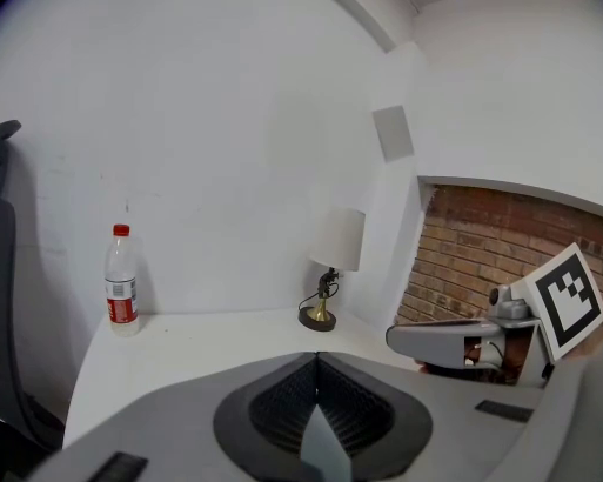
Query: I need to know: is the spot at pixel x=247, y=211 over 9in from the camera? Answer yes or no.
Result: Yes.
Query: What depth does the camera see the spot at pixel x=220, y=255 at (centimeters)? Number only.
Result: 47.2
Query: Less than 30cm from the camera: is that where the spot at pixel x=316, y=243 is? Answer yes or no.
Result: No.
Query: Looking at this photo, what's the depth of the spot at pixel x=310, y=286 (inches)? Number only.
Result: 26.3
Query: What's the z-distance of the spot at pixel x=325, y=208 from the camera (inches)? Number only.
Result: 25.3
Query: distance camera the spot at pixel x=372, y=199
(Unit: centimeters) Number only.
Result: 78.4
